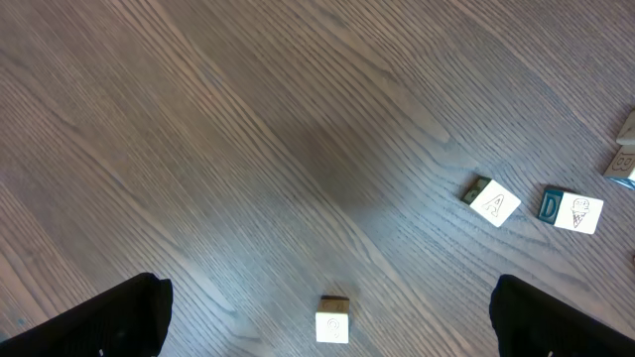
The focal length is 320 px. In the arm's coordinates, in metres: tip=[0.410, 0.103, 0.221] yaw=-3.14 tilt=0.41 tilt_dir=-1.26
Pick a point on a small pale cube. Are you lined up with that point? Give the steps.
Small pale cube: at (331, 315)
Where the gripper would land: (346, 199)
Gap right in the image ≈ -0.010 m
Gap up in the image ≈ -0.107 m
Image right, in the arm's axes = (cos(yaw), sin(yaw)) = (cos(-3.14), sin(-3.14)) = (-1.000, -0.002)
Image up, in the arm's axes = (-sin(yaw), cos(yaw)) = (0.002, -1.000)
Move = gap right × image right + gap up × image up = -0.010 × (-1.000, -0.002) + (-0.107) × (0.002, -1.000) = (0.010, 0.107) m
New position = tip + move = (0.410, 0.103) + (0.010, 0.107) = (0.420, 0.210) m
Distance to move = √(0.010² + 0.107²) = 0.107 m
Lined up (within 0.02 m)? 0.107 ≥ 0.02, so no
